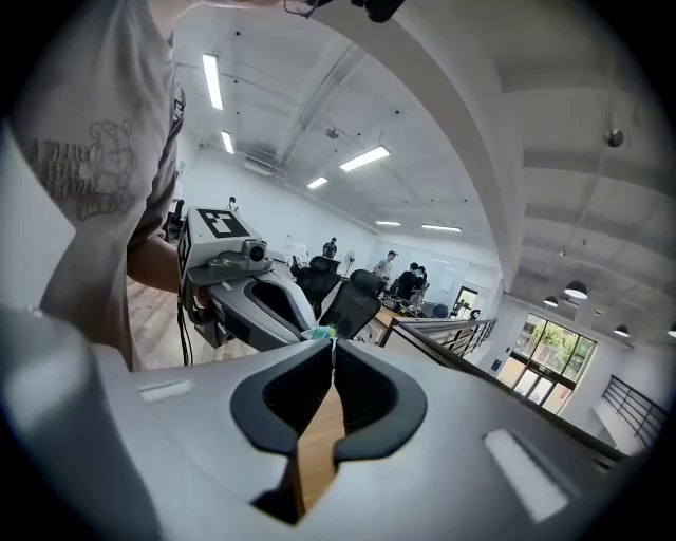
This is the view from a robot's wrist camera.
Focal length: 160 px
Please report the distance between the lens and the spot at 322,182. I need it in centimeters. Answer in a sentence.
The spot at 322,182 sits 406cm from the camera.

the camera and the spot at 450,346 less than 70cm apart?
No.

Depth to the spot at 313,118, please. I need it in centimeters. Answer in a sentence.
The distance from the camera to the spot at 313,118 is 233cm.

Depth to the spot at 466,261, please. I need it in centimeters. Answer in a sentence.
The spot at 466,261 is at a depth of 416cm.

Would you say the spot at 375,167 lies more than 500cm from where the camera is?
No.

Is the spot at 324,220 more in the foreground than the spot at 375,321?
No.

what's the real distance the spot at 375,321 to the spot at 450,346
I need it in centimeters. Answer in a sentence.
As the crow flies, the spot at 375,321 to the spot at 450,346 is 95cm.

